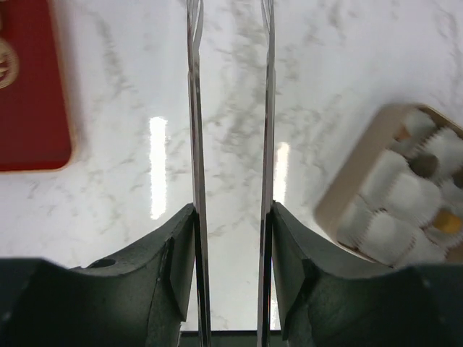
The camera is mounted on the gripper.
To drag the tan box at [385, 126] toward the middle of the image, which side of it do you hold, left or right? left
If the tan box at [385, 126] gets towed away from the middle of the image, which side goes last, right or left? left
